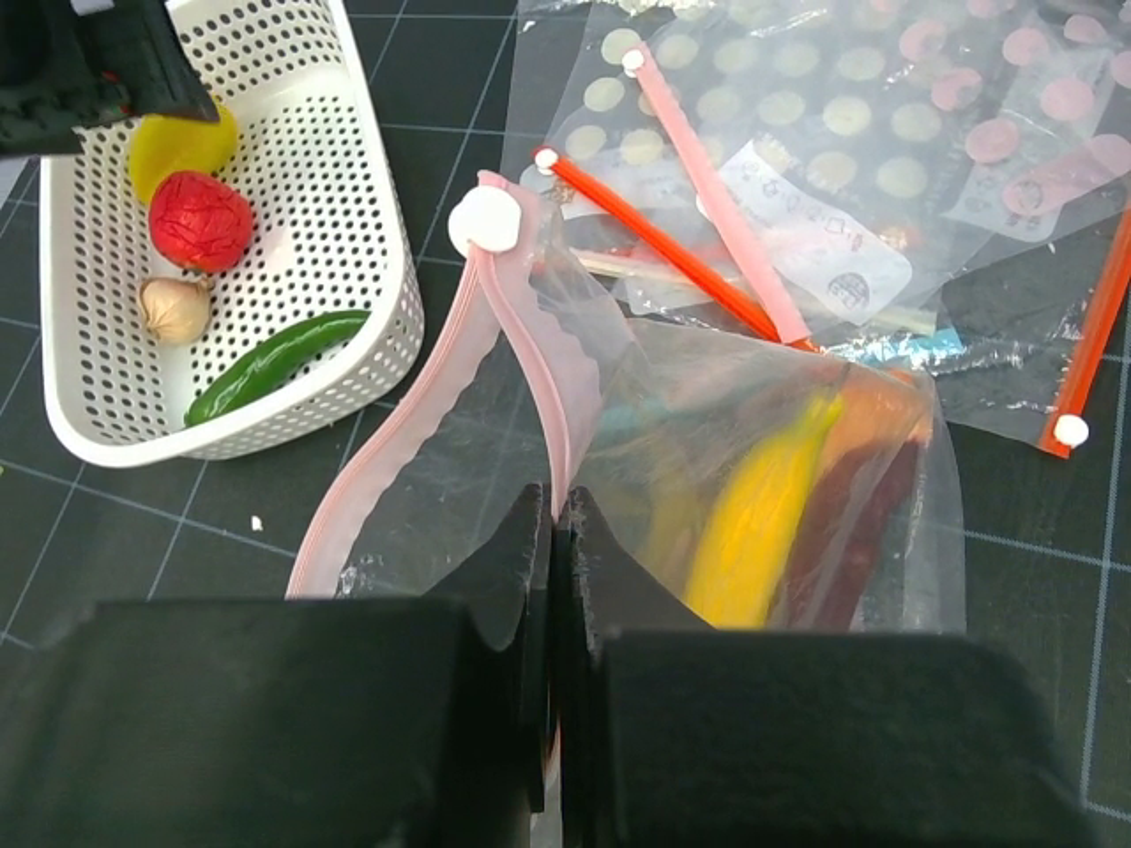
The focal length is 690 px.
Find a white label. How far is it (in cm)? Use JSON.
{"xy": [822, 248], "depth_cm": 40.2}
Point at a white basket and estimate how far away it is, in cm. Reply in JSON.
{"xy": [327, 251], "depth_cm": 49.4}
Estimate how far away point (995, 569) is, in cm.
33.7
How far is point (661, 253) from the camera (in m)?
0.424
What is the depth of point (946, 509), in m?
0.352
